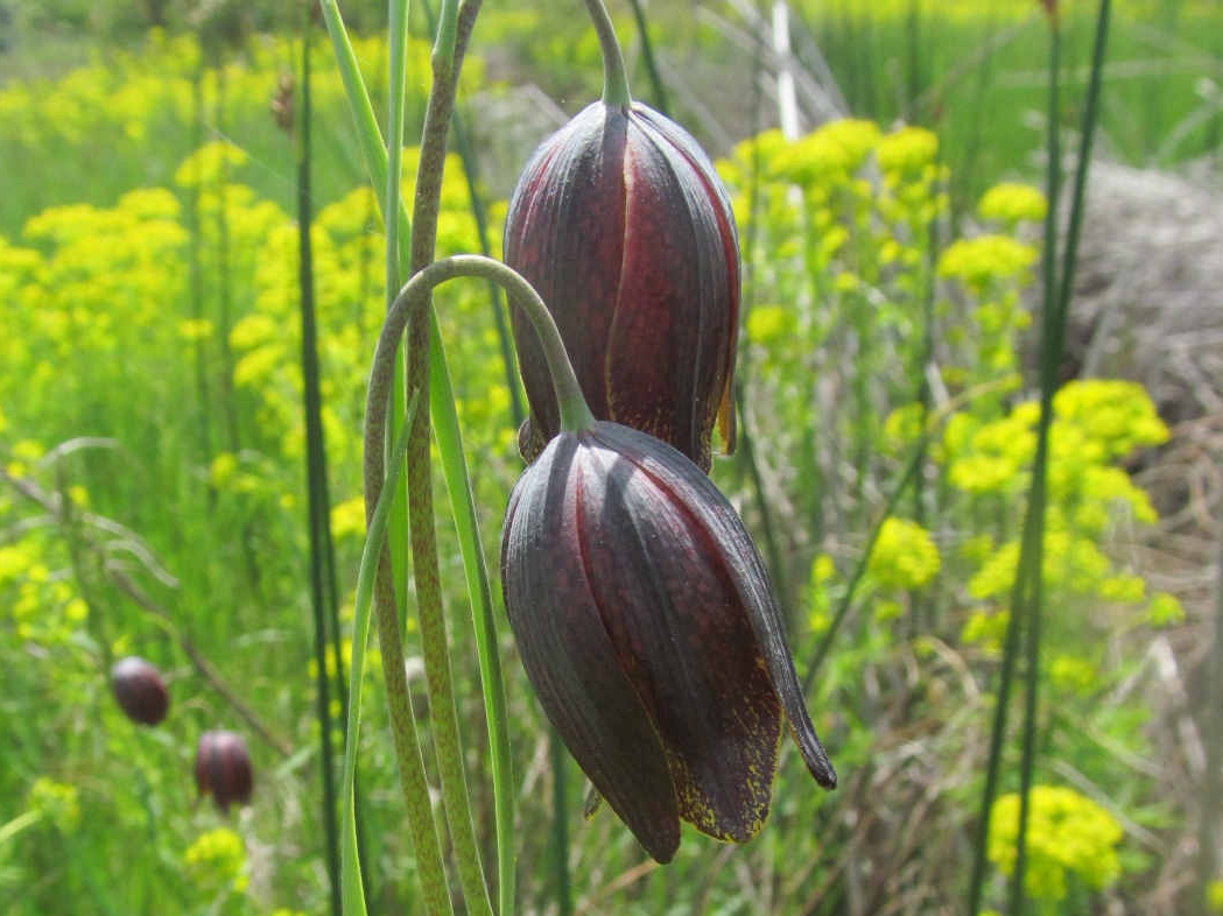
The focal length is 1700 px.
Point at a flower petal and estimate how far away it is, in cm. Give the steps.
Position in the image: (582, 652)
Edges: (522, 476), (656, 860)
Size in the image = √((656 - 522)² + (860 - 476)²) = 407 px
Real size ≈ 3.9 cm
Depth = focal length × real size / size in the image = 1700 × 3.9 / 407 = 16.3 cm
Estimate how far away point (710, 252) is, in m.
0.172
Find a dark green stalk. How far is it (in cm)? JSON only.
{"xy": [1045, 410], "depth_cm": 28.3}
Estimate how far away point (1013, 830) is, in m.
0.367
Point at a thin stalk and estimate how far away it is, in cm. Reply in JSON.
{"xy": [324, 670], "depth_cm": 26.5}
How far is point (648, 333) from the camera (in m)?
0.172
